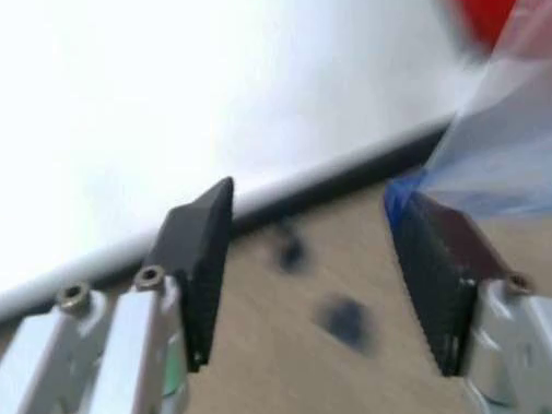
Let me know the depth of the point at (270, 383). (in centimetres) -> 39.2 centimetres
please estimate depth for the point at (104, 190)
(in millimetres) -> 439 millimetres
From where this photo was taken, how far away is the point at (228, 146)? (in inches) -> 17.3 inches
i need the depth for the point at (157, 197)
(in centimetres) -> 46.0 centimetres
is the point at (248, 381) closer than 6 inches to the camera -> No
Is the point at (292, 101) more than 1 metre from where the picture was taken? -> No
